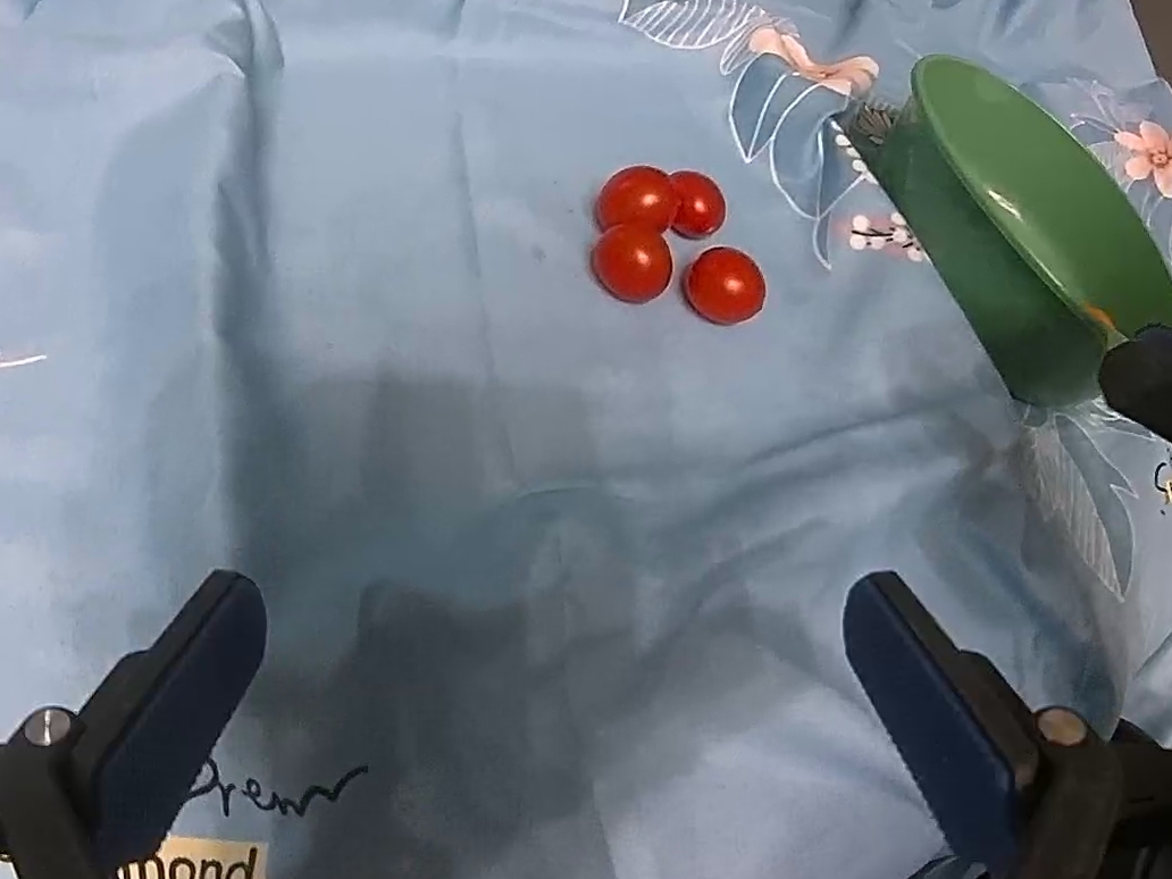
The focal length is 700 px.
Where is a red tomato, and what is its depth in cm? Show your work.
Pixel: (721, 286)
Opposite edges: (706, 250), (742, 321)
Size in pixels = sqrt((742 - 706)**2 + (321 - 250)**2) = 80 px
Actual size ~ 3.0 cm
Distance from the camera = focal length * actual size / size in pixels = 700 * 3.0 / 80 = 26.2 cm
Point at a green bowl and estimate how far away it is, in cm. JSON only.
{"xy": [1018, 209], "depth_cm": 37.3}
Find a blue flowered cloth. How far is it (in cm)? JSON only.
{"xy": [153, 229], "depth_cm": 19.7}
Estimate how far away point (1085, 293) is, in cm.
34.9
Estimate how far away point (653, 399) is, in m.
0.23
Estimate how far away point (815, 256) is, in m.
0.30
